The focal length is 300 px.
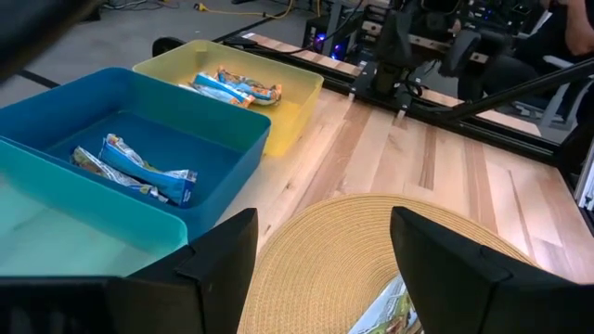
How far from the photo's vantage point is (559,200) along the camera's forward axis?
1.591 feet

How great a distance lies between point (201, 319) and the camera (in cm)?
6.1

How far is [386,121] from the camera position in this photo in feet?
1.924

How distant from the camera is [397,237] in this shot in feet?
0.325

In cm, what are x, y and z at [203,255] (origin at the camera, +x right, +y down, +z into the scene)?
(-2.2, 2.0, 6.9)

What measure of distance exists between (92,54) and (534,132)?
115.76 inches

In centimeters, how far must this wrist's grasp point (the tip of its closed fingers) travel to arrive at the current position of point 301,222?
25.1

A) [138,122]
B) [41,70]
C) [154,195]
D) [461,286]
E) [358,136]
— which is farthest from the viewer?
[41,70]

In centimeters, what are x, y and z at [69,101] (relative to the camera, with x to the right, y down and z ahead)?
(-29.4, -8.8, 38.0)

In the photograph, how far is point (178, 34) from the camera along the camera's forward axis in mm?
3029

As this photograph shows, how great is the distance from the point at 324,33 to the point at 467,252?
2576 millimetres

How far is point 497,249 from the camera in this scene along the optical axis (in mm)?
376

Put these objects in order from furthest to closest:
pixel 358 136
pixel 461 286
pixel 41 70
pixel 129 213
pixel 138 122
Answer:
pixel 41 70 → pixel 358 136 → pixel 138 122 → pixel 129 213 → pixel 461 286

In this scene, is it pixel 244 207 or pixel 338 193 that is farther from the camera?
pixel 338 193

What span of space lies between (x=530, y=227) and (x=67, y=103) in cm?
64.7

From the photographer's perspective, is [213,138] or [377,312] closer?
[377,312]

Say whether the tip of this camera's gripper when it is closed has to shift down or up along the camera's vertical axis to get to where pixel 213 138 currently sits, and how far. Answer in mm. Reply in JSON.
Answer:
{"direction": "up", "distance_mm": 65}

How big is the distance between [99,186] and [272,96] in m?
0.330

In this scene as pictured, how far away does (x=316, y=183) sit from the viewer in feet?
1.359

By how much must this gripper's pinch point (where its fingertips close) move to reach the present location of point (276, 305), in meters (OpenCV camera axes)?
(-0.031, 0.106, 0.167)

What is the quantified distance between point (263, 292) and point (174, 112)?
288mm

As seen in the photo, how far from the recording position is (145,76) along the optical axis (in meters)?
0.417

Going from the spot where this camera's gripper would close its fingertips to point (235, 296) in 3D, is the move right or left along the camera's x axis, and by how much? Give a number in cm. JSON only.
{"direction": "left", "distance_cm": 2.7}

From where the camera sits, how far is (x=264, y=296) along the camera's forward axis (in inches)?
11.09

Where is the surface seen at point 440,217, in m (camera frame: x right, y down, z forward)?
(0.190, 0.064, 0.402)

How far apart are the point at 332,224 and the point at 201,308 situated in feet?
1.019

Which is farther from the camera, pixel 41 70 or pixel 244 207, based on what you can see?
pixel 41 70
